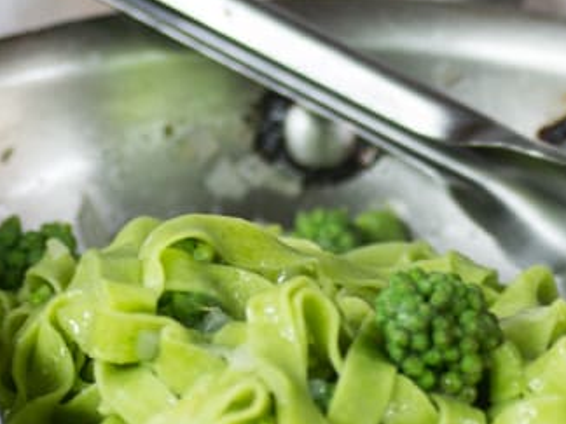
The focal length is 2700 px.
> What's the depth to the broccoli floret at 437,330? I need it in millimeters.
546 mm
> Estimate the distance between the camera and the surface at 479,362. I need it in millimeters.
555 mm
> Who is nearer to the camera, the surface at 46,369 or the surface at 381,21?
The surface at 46,369
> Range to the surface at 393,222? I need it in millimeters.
669 mm
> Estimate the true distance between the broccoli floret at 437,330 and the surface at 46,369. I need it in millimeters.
89 mm
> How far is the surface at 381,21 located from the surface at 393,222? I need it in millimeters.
55 mm
